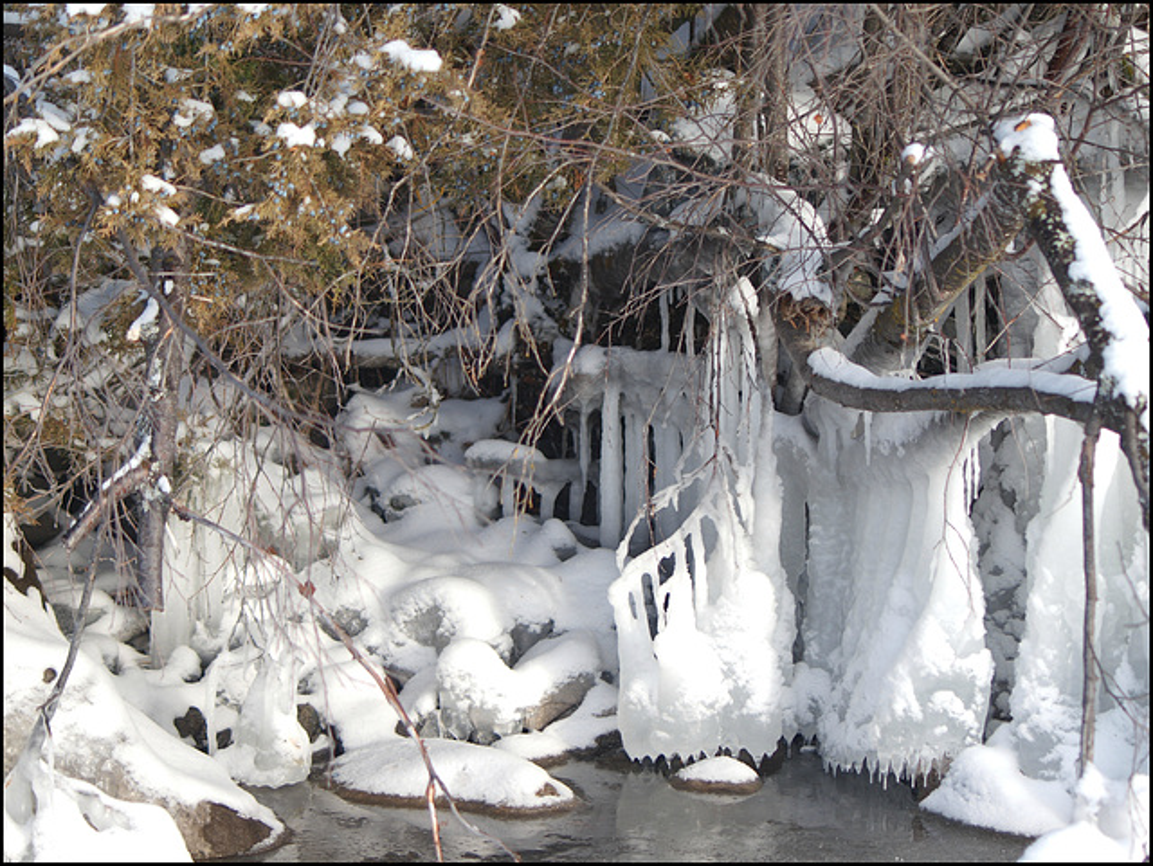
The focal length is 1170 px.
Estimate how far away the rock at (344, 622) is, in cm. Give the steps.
Endpoints: (320, 622), (368, 622)
Actual size ≈ 34.9 cm
Size in the image = 368 - 320 = 48 px
Depth = focal length × actual size / size in the image = 1170 × 34.9 / 48 = 850.7 cm
